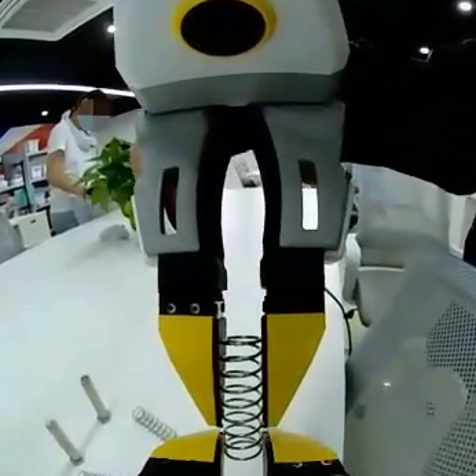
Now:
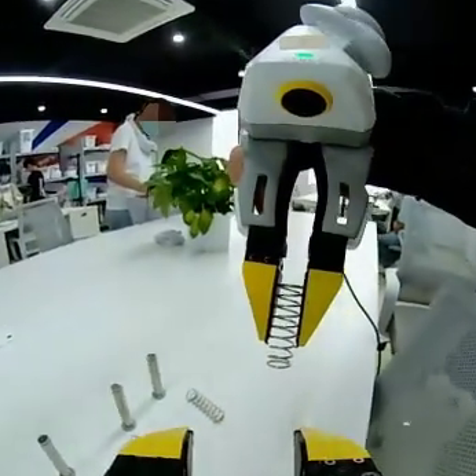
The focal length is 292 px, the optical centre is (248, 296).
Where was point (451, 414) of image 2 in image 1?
[443, 404]
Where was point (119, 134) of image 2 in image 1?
[55, 134]
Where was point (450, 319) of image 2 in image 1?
[427, 289]
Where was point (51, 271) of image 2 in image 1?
out of view
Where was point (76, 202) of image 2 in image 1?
[25, 210]
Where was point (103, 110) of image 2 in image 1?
[44, 112]
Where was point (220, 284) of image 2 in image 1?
hidden
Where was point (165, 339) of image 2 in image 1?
[111, 353]
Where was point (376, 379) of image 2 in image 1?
[347, 361]
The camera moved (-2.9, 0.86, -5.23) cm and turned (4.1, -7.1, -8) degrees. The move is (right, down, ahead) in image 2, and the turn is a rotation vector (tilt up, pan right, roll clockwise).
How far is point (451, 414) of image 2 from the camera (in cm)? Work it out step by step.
In image 1: (443, 404)
Lens distortion: too large to triangulate
Depth by eye ≈ 20.6 cm
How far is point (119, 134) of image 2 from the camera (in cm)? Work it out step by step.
In image 1: (55, 134)
Lens distortion: too large to triangulate
Depth by eye ≈ 131.3 cm
